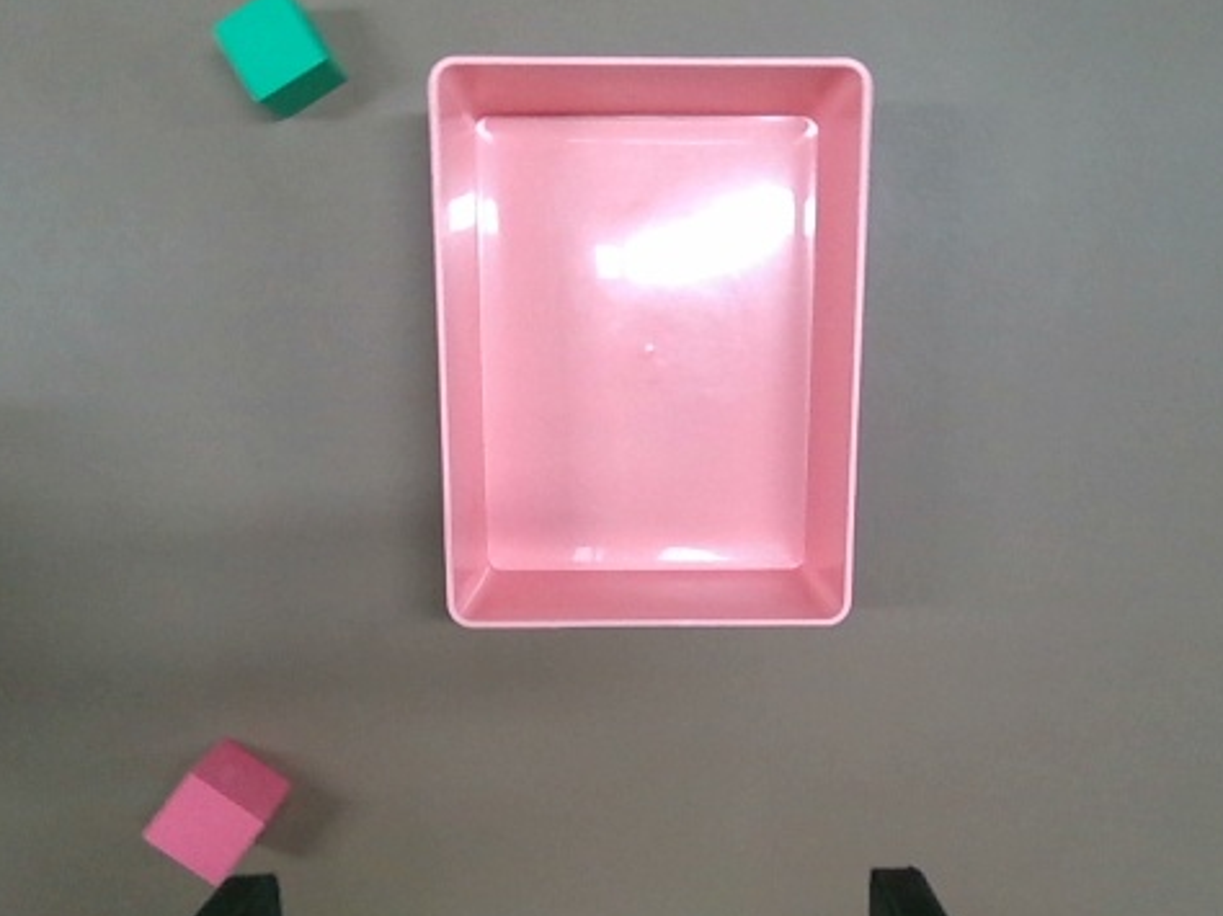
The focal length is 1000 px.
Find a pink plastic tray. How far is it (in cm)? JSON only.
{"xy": [651, 220], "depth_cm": 64.9}
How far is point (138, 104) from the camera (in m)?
0.629
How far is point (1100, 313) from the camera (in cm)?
66.3
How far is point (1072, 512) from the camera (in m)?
0.690
